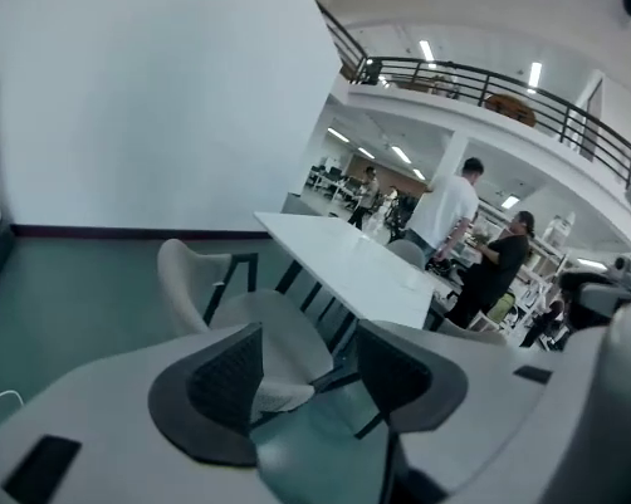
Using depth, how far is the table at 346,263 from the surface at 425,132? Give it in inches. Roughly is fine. 146 in
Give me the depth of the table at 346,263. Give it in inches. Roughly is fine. 28 in
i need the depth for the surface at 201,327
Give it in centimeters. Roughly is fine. 28 cm
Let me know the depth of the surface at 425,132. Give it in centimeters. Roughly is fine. 288 cm
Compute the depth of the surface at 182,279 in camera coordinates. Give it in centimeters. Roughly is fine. 32 cm
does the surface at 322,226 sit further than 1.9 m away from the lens no
